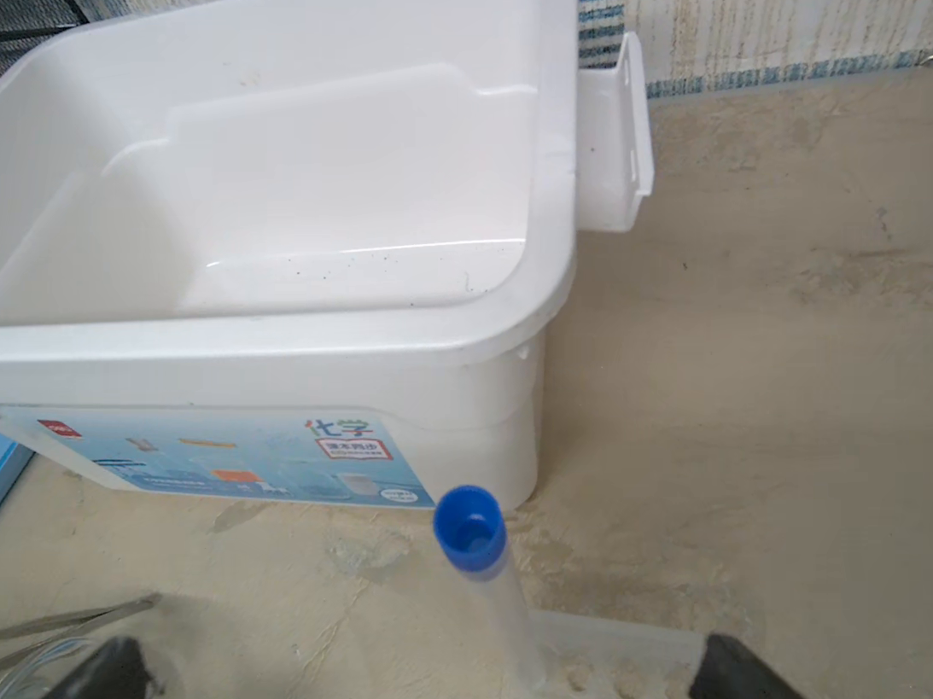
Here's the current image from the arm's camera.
To remove the part of the white plastic bin @ column 218, row 261 from the shot by discarding one half, left or right, which half goes?
left
Suppose the image is cut in two down the middle and only the right piece is saved. Is the part of the white plastic bin @ column 218, row 261 in the saved piece?
no
